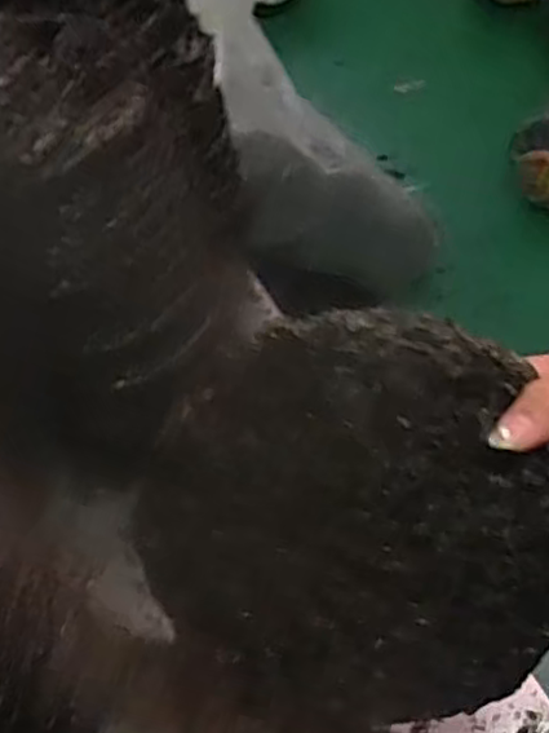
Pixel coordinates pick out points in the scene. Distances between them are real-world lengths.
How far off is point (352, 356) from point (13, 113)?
33.9cm

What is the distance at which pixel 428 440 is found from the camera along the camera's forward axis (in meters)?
0.344

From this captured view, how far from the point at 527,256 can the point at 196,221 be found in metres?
1.189

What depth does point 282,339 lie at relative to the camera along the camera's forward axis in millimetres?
350

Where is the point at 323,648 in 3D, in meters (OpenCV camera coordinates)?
(0.024, 0.139, 0.397)

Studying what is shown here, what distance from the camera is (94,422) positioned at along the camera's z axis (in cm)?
72.6

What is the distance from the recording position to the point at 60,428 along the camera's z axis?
2.394ft

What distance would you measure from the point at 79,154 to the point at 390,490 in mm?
328

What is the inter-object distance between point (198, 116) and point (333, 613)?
1.836 ft

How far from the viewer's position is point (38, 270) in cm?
61.8

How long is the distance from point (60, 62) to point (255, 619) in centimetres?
40.3

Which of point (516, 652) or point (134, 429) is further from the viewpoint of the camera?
point (134, 429)

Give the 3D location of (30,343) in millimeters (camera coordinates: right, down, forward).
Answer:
(-177, -11, 667)

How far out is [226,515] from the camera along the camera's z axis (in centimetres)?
37.7

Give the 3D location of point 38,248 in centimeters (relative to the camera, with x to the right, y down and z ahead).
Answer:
(-15.2, -7.2, 60.6)

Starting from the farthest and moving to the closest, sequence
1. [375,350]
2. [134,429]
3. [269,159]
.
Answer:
[269,159], [134,429], [375,350]

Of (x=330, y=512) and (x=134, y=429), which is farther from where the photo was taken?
(x=134, y=429)

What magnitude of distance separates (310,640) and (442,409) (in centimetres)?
13.8

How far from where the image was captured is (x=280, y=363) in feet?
1.148

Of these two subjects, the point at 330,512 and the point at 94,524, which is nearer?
the point at 330,512

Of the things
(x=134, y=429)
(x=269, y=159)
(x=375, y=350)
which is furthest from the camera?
(x=269, y=159)

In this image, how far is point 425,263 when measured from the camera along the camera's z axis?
5.548 feet

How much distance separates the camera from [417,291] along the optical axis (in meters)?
1.714
